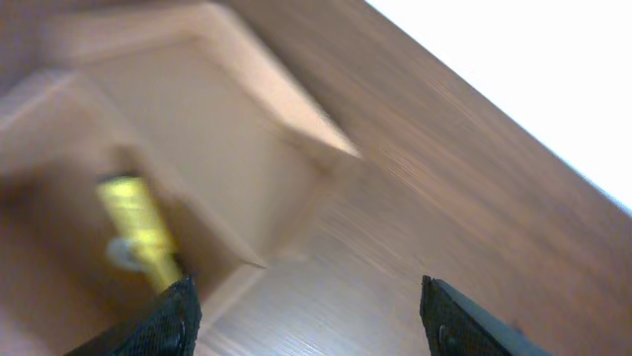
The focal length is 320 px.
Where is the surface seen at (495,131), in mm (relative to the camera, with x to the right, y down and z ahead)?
(220, -56, 384)

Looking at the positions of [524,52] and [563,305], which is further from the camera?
[563,305]

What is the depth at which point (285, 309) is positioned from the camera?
32.9cm

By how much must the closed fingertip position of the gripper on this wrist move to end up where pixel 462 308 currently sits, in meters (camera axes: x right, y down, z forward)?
(0.034, -0.005, -0.022)

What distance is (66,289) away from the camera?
0.956ft

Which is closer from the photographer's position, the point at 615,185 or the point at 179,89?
the point at 179,89

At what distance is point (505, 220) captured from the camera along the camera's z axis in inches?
15.00

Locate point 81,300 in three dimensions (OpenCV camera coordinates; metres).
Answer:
(-0.214, 0.114, 0.293)

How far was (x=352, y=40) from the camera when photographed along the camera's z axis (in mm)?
356

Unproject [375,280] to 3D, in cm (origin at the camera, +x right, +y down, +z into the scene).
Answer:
(6.8, 11.2, 34.8)

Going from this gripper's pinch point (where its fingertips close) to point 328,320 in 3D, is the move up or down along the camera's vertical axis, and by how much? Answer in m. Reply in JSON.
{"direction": "down", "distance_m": 0.116}

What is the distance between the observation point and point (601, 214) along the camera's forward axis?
1.338 feet

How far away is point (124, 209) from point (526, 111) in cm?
44.4

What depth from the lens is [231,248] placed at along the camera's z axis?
32.2 centimetres

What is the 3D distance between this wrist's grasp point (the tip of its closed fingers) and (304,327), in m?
0.266

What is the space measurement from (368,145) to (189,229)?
0.678ft

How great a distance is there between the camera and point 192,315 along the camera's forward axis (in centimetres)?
8.8

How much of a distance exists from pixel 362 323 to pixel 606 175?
341mm

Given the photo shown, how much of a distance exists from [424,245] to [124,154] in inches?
12.86

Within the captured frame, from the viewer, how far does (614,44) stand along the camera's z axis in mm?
252

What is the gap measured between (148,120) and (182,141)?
0.038 m

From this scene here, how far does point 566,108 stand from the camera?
0.331 metres

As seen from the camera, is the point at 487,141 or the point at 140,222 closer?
the point at 140,222

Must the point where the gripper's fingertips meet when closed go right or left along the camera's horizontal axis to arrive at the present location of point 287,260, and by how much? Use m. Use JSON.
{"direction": "left", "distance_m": 0.026}

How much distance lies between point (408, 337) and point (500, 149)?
0.244 m
